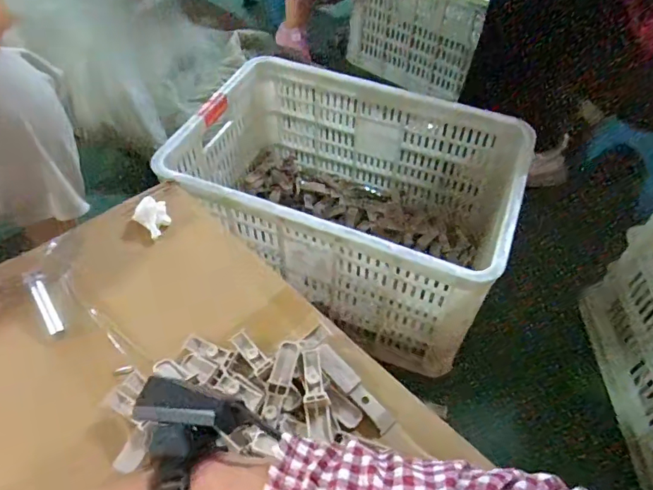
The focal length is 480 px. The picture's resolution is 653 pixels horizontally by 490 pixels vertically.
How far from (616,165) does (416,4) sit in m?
0.656

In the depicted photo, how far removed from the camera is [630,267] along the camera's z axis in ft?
2.376

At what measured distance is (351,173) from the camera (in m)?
0.981

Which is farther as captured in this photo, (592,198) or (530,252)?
(530,252)

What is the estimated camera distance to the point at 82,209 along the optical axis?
64.6 centimetres

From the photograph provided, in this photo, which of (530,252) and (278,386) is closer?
(278,386)

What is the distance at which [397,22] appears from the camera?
1.212 m

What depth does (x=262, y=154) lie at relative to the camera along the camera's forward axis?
1.055 metres

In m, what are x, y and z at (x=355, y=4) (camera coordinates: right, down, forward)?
(0.075, -0.623, 1.254)

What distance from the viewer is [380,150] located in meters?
0.916

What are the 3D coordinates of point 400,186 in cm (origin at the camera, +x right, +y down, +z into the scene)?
(14.5, -11.5, 94.3)

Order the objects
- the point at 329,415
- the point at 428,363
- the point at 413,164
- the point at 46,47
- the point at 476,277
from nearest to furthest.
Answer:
the point at 329,415 < the point at 476,277 < the point at 428,363 < the point at 413,164 < the point at 46,47

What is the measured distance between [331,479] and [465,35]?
1.074m

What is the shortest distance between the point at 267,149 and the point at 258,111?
0.354ft

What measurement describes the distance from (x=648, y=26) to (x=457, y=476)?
0.734 metres

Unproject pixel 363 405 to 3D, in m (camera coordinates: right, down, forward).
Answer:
(0.035, 0.150, 0.453)

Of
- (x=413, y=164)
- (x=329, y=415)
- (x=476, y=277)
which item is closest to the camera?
(x=329, y=415)

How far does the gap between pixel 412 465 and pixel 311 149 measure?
30.79 inches

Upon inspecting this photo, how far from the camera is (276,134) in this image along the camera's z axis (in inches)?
40.52

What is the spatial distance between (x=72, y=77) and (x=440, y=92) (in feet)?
2.791

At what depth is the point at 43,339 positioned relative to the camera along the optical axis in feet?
1.646

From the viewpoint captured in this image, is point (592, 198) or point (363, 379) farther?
point (592, 198)

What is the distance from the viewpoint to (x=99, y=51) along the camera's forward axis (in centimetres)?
106.2
